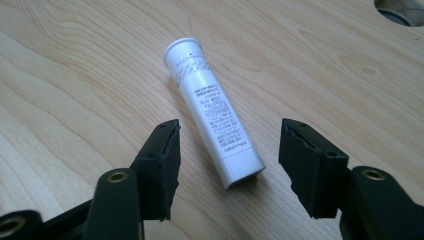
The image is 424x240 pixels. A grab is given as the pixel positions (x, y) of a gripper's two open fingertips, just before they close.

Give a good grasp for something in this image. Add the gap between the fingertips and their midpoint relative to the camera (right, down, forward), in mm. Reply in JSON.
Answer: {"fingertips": [[172, 127], [241, 103]], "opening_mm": 45, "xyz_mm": [-2, -3, 129]}

